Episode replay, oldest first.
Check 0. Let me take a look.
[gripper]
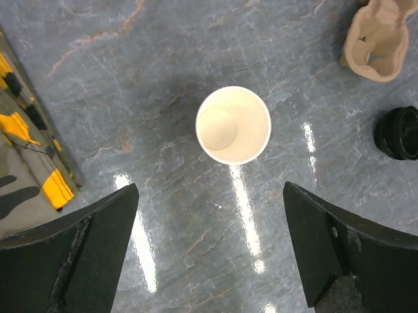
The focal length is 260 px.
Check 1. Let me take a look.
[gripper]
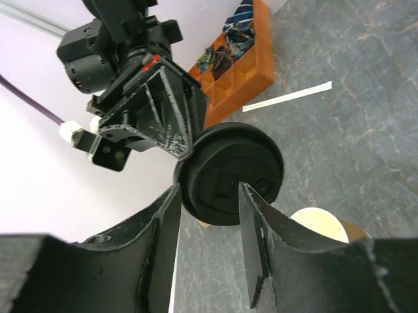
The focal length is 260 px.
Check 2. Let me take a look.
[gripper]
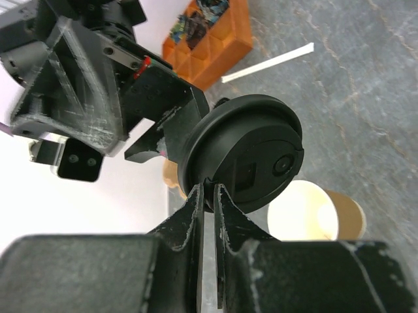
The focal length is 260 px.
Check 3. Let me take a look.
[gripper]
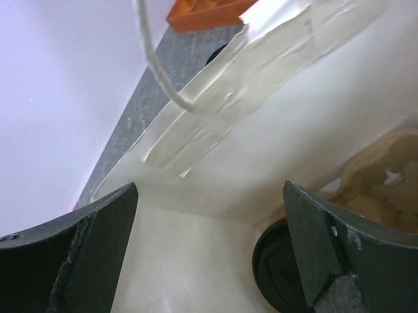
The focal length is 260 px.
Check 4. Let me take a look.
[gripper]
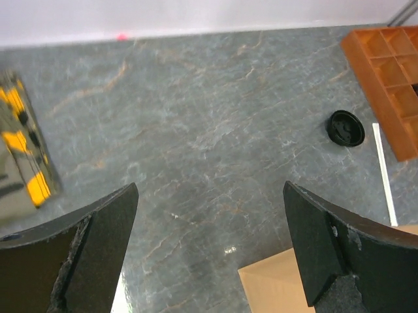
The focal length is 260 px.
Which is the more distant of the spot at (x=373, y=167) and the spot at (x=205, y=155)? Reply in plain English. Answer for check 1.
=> the spot at (x=373, y=167)
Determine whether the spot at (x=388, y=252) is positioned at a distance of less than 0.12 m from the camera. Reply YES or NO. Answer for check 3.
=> YES.
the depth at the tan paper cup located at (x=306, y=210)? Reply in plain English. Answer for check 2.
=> Looks like 0.337 m.
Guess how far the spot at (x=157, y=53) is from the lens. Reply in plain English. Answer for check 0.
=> Looks like 0.354 m.
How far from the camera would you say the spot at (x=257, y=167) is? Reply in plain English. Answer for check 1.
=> Somewhere near 0.196 m.
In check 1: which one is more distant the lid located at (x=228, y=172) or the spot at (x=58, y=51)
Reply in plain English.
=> Looks like the spot at (x=58, y=51).
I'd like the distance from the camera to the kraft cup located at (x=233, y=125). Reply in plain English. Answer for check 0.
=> 0.381 m or so.
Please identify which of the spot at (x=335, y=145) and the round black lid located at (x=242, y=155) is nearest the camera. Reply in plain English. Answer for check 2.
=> It looks like the round black lid located at (x=242, y=155) is nearer.
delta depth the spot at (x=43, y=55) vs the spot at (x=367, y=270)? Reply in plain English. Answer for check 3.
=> It's 0.489 m deeper.
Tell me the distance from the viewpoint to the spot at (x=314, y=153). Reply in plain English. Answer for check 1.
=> The camera is 0.431 m from the spot at (x=314, y=153).
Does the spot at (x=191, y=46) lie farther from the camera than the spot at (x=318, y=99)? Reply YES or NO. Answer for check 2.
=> YES.
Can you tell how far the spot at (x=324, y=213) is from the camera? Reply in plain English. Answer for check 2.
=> The spot at (x=324, y=213) sits about 0.347 m away.
